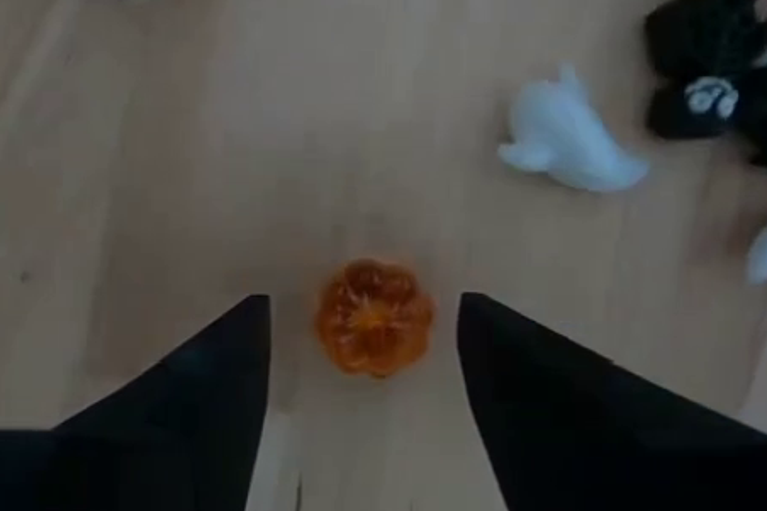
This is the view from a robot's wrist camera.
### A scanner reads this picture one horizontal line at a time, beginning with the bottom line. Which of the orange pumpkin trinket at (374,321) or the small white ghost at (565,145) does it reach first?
the orange pumpkin trinket

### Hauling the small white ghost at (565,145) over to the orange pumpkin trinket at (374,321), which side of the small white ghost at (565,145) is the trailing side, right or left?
right

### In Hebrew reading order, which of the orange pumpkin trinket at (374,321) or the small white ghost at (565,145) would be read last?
the orange pumpkin trinket

